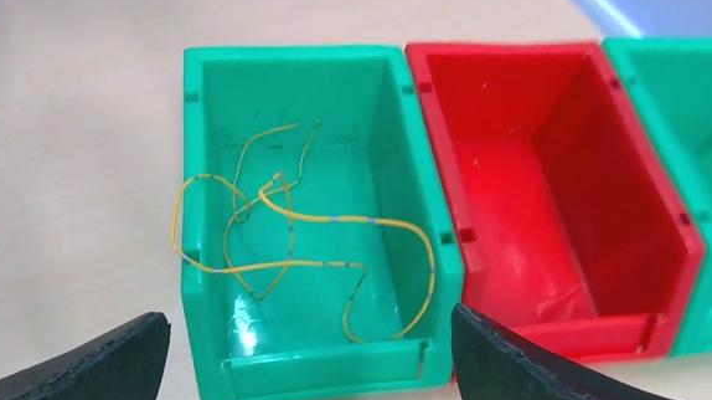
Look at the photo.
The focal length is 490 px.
Report the longest visible dimension of the red bin @ (579,240). Tell me briefly.
Answer:
Around 17.7 centimeters, longest side.
At what distance from the camera does the red bin @ (579,240) appear? Tell me briefly.
Answer:
About 30.3 centimeters from the camera.
